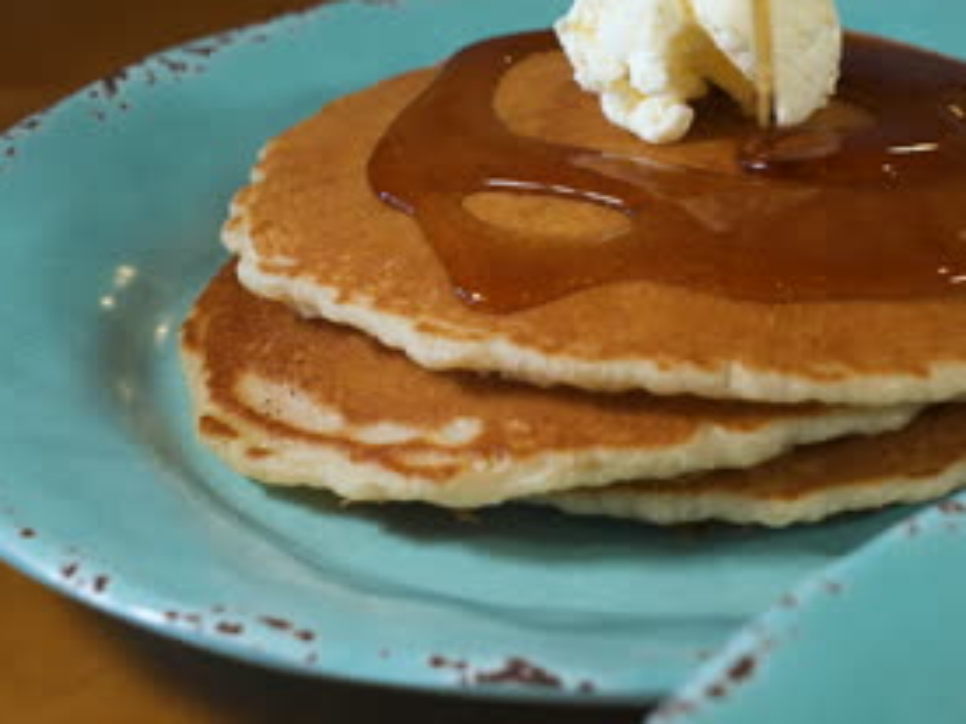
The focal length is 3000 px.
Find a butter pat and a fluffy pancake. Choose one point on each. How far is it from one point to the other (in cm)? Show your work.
Butter pat: at (698, 22), depth ≈ 48.1 cm
Fluffy pancake: at (666, 327), depth ≈ 43.3 cm
Offset across the image ≈ 4.8 cm
Depth offset = 48.1 - 43.3 = 4.8 cm
Straight-line distance = sqrt(offset across the image^2 + depth offset^2) = sqrt(4.8^2 + 4.8^2) = 6.8 cm
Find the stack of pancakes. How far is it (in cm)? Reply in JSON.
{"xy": [624, 355], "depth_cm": 42.8}
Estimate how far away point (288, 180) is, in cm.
48.8
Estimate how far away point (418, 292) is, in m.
0.445
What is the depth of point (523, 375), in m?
0.433
